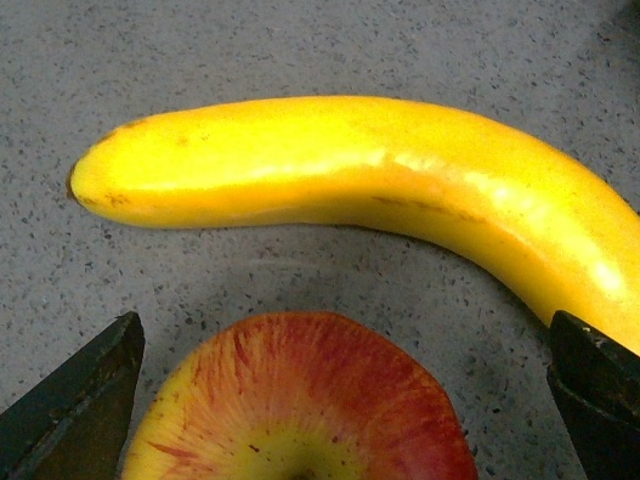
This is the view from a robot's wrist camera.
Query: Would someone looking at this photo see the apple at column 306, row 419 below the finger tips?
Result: Yes.
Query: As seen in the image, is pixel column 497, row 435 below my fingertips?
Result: Yes.
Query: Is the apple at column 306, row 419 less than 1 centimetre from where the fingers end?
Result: No.
